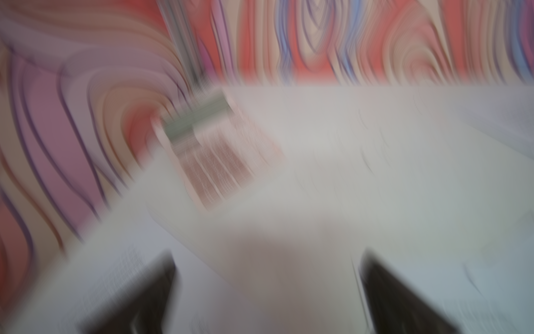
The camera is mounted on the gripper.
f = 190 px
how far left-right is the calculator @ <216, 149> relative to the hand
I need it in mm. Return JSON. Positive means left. {"left_mm": 64}
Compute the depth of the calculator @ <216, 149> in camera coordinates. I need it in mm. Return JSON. {"value_mm": 241}
